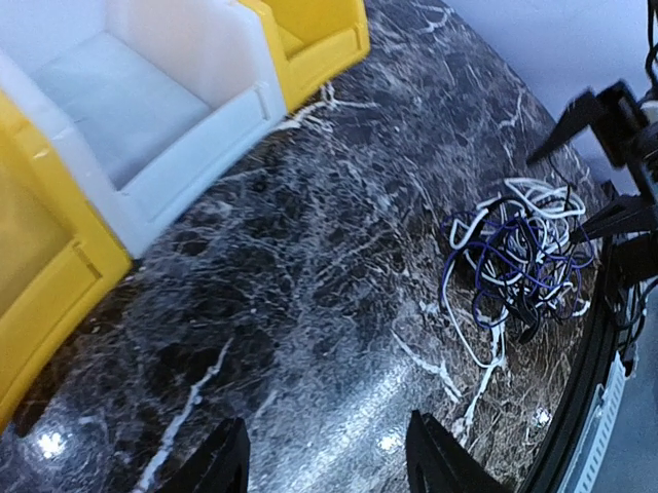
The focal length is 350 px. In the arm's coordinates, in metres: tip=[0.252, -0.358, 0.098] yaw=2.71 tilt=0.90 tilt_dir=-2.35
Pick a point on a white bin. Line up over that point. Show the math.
White bin: pixel (149, 92)
Spot straight below the gripper: (261, 415)
Offset right in the picture: about -0.092 m
Offset up in the picture: about 0.188 m
Picture right, in the arm's axes = (cos(yaw), sin(yaw)) = (cos(2.71), sin(2.71)) = (-0.908, 0.418)
Picture up, in the arm's axes = (-sin(yaw), cos(yaw)) = (-0.418, -0.908)
Move = offset right * picture right + offset up * picture up = -0.092 * (-0.908, 0.418) + 0.188 * (-0.418, -0.908) = (0.005, -0.209) m
New position = tip + move = (0.252, -0.358) + (0.005, -0.209) = (0.257, -0.567) m
Distance to move = sqrt(0.005^2 + (-0.209)^2) = 0.209 m
Lined up already (within 0.02 m)? 0.209 >= 0.02, so no
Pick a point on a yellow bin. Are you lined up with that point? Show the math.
Yellow bin: pixel (314, 57)
Spot straight below the gripper: (261, 415)
Offset right in the picture: about 0.009 m
Offset up in the picture: about 0.211 m
Picture right, in the arm's axes = (cos(yaw), sin(yaw)) = (cos(2.71), sin(2.71)) = (-0.908, 0.418)
Picture up, in the arm's axes = (-sin(yaw), cos(yaw)) = (-0.418, -0.908)
Move = offset right * picture right + offset up * picture up = 0.009 * (-0.908, 0.418) + 0.211 * (-0.418, -0.908) = (-0.096, -0.188) m
New position = tip + move = (0.252, -0.358) + (-0.096, -0.188) = (0.156, -0.546) m
Distance to move = sqrt((-0.096)^2 + (-0.188)^2) = 0.211 m
Lined up (within 0.02 m)? 0.211 >= 0.02, so no
